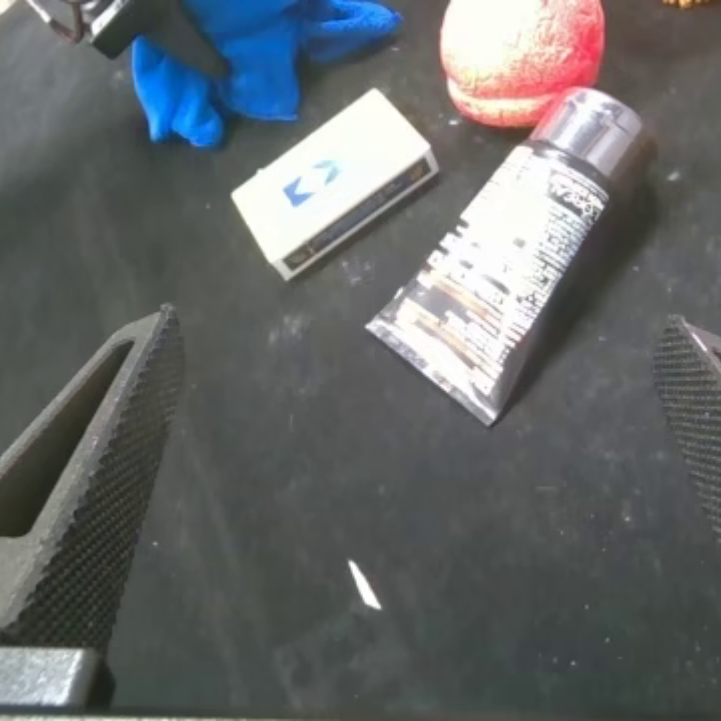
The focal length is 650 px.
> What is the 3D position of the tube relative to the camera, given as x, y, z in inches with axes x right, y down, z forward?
(2.3, -1.6, 10.0)
